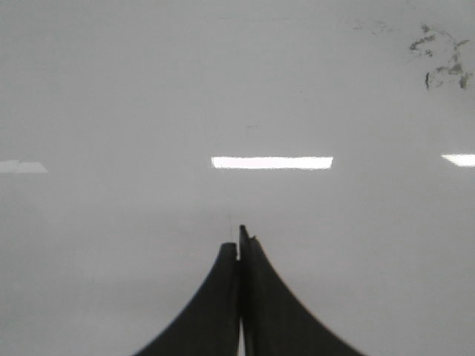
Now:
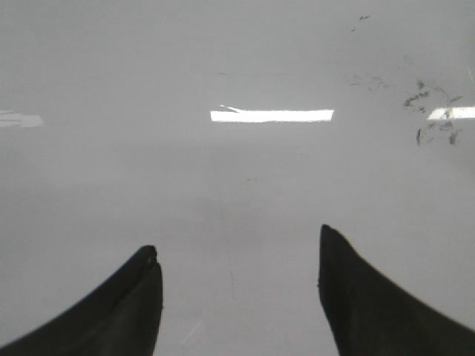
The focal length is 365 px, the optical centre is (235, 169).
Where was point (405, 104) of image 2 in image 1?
[411, 48]
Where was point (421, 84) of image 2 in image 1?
[426, 28]
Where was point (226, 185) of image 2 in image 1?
[224, 132]
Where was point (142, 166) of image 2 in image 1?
[135, 113]
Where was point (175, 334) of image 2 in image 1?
[165, 301]
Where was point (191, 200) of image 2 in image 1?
[186, 149]
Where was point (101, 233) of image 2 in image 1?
[87, 186]
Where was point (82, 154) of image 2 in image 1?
[72, 101]
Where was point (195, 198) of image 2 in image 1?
[190, 146]
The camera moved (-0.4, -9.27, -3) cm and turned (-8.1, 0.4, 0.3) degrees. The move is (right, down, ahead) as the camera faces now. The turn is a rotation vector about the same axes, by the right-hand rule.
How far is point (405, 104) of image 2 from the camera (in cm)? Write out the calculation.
In image 1: (411, 48)
Lens distortion: small
Corrected for the turn = (411, 48) rotated by (8.1, -0.4, -0.3) degrees = (418, -13)
Parallax in y = -13 - 104 = -117 px
Pixels from centre = -13 - 169 = -182 px
Depth = (focal length * move down - pixels from centre * move ahead) / parallax = (365 * (-9.27) - (-182) * (-3)) / (-117) = (-3383.55 - 546) / (-117) = -3929.55 / (-117) = 33.6 cm
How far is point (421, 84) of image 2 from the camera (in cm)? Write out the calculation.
In image 1: (426, 28)
Lens distortion: small
Corrected for the turn = (426, 28) rotated by (8.1, -0.4, -0.3) degrees = (435, -36)
Parallax in y = -36 - 84 = -120 px
Pixels from centre = -36 - 169 = -205 px
Depth = (focal length * move down - pixels from centre * move ahead) / parallax = (365 * (-9.27) - (-205) * (-3)) / (-120) = (-3383.55 - 615) / (-120) = -3998.55 / (-120) = 33.3 cm
